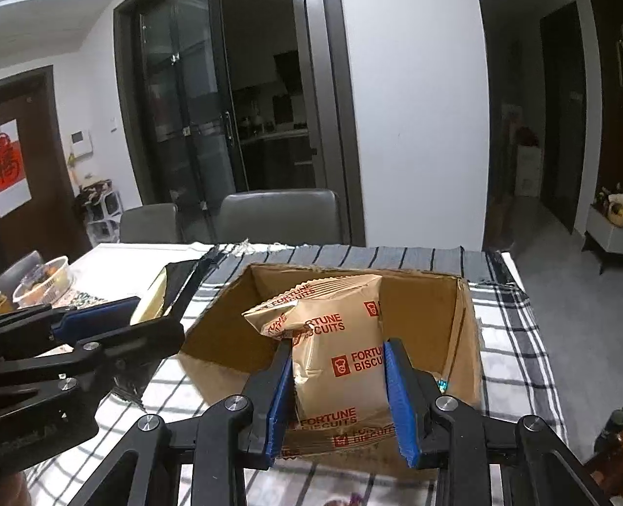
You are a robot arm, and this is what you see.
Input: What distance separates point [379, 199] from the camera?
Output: 139.4 cm.
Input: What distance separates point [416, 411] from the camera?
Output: 7.0 cm.
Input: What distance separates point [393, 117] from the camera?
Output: 117.7 cm.
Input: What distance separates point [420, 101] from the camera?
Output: 109.8 cm.
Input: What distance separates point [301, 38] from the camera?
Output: 133.6 cm.
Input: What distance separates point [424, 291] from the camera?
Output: 27.7 cm.
